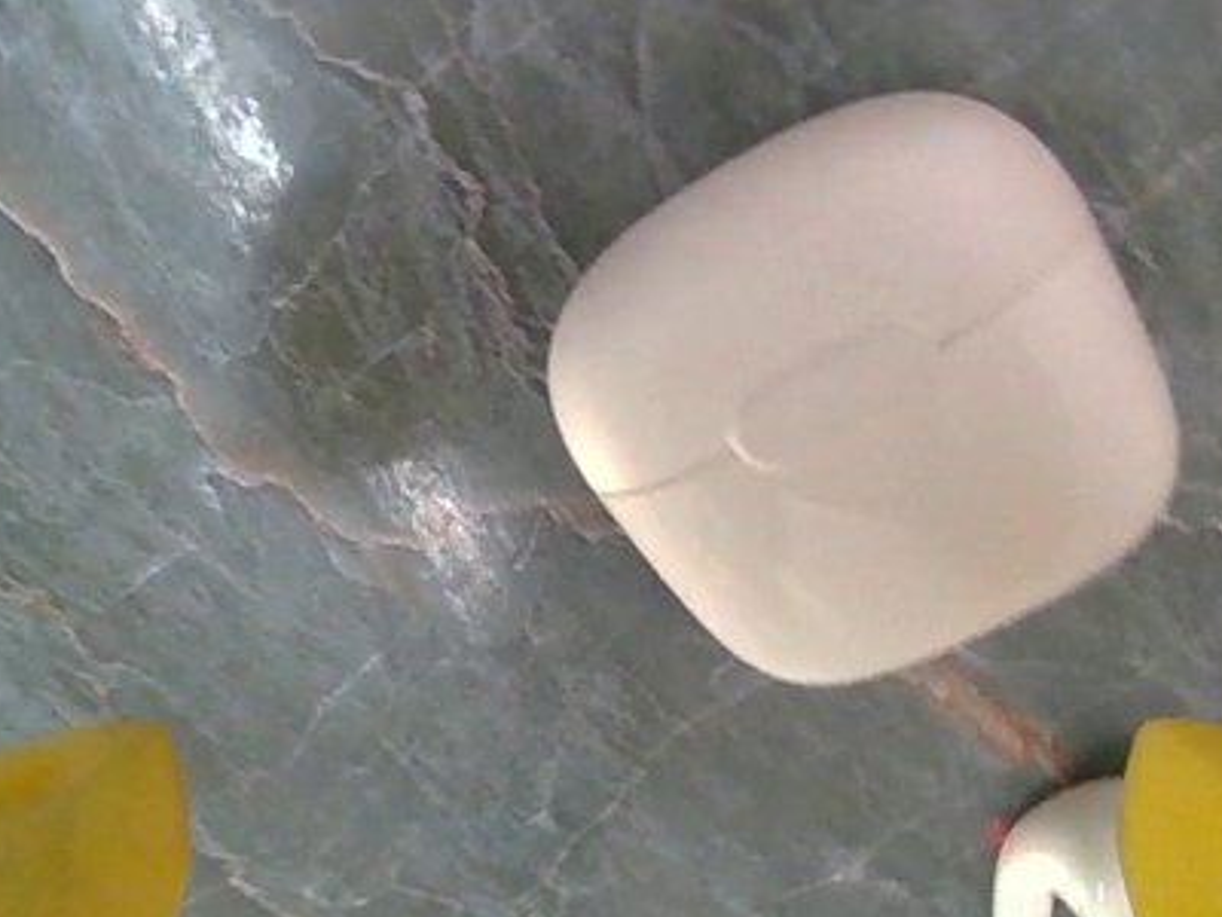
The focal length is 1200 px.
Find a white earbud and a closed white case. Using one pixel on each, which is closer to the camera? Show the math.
White earbud: pixel (1024, 903), depth ≈ 13.1 cm
Closed white case: pixel (866, 386), depth ≈ 8.8 cm
Comparison: 8.8 < 13.1
Closer: closed white case
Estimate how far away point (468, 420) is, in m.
0.12
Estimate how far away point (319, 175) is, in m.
0.11
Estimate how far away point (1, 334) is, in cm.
11.4
